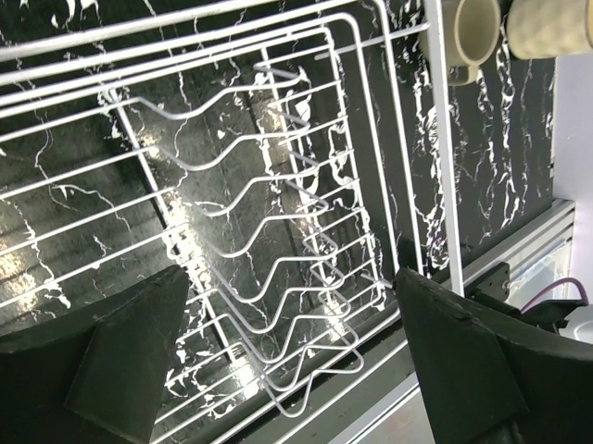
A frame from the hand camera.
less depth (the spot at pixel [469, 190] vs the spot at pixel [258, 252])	The spot at pixel [258, 252]
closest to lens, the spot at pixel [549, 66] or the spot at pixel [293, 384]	The spot at pixel [293, 384]
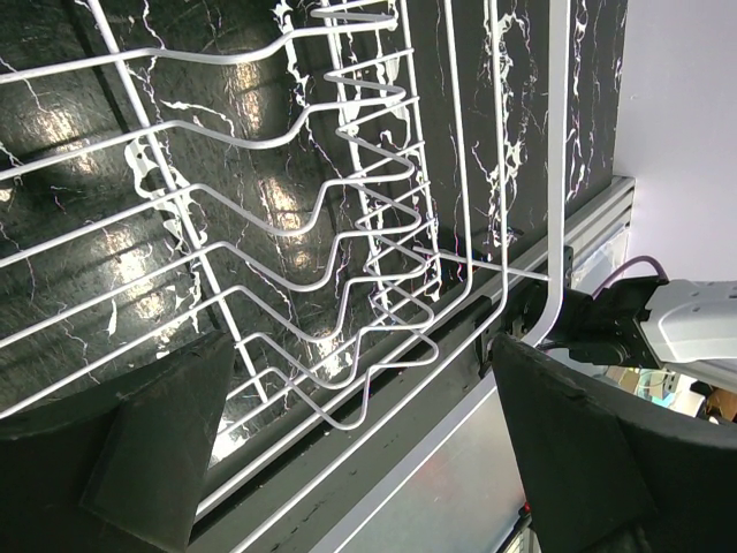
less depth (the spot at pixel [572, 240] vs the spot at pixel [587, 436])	The spot at pixel [587, 436]
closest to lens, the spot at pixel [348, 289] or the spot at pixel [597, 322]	The spot at pixel [348, 289]
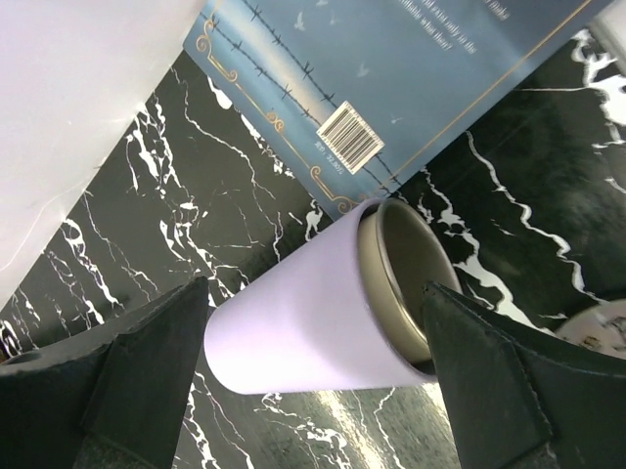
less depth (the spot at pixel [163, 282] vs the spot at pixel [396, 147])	The spot at pixel [396, 147]
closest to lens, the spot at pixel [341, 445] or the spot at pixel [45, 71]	The spot at pixel [45, 71]
